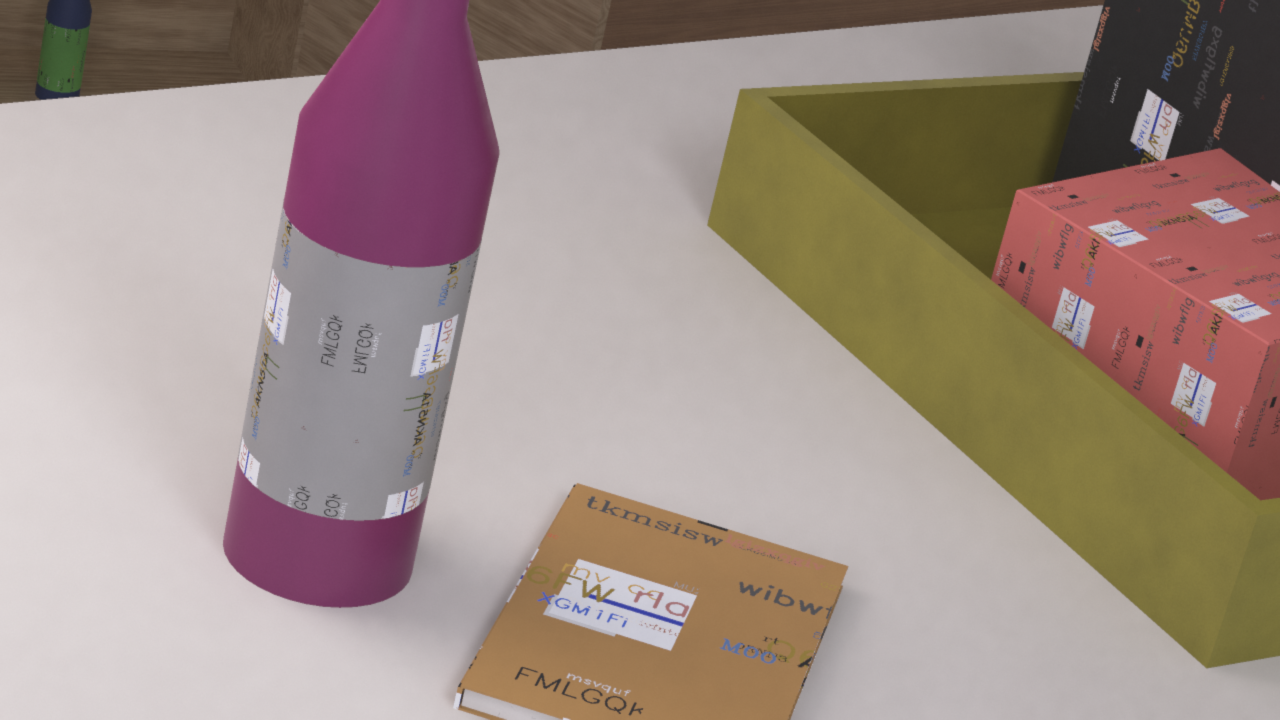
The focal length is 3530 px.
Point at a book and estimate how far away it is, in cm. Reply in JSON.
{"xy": [652, 621], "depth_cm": 138.6}
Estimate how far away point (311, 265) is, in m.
1.307
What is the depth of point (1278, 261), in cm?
159.8
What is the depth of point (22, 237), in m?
1.586
